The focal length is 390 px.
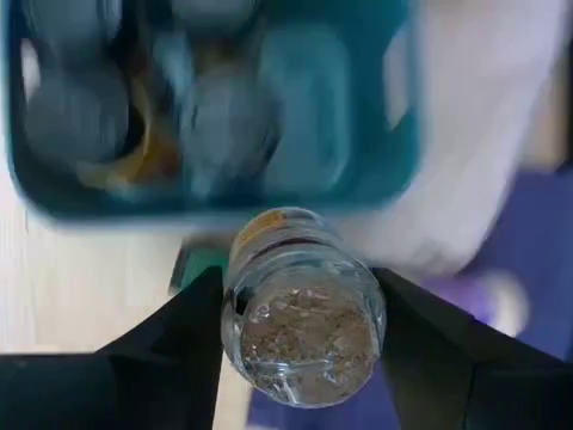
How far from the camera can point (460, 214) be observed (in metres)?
0.27

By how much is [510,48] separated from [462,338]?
0.29 m

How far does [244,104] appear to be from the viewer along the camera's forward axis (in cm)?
25.7

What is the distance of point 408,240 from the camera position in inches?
10.58

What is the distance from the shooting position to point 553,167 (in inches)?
11.43

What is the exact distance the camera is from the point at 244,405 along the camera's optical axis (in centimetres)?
26.9

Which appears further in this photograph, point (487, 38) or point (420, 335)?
point (487, 38)

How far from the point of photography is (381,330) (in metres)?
0.09

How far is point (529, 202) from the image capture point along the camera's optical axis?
290 millimetres

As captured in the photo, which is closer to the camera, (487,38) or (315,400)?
(315,400)

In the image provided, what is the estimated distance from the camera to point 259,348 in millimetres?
84

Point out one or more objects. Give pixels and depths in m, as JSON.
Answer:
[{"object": "jar", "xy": [302, 313], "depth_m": 0.083}]

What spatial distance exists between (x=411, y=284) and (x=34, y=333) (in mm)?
257

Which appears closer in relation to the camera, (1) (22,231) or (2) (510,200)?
(1) (22,231)

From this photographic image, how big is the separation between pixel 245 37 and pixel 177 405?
0.816 feet

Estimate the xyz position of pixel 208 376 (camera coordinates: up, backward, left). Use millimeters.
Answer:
(-34, -79, 16)

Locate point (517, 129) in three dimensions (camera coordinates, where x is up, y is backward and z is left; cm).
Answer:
(5.9, -28.2, -15.9)

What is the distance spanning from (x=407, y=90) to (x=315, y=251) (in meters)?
0.15
